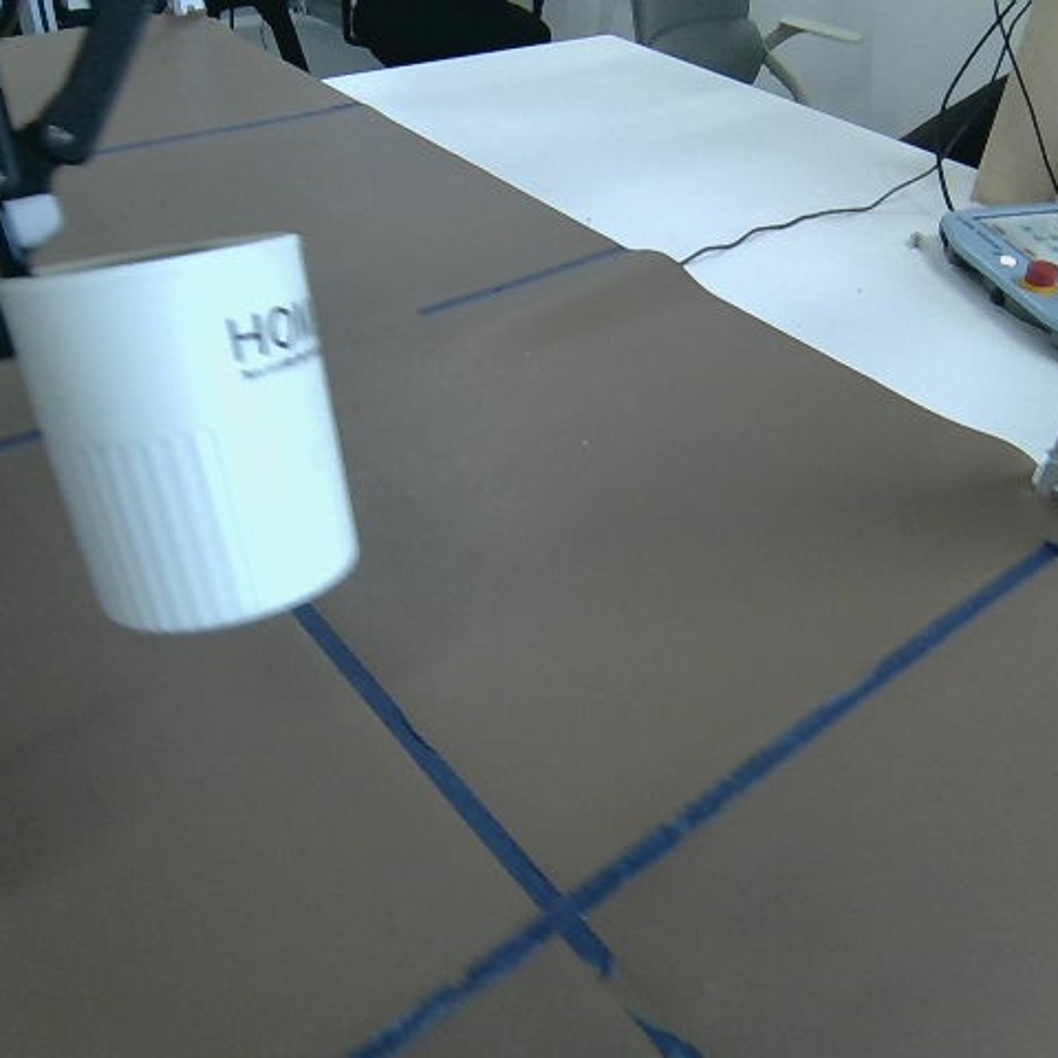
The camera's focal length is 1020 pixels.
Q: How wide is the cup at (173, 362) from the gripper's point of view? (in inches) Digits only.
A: 3.2
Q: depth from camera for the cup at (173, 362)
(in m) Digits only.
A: 0.276
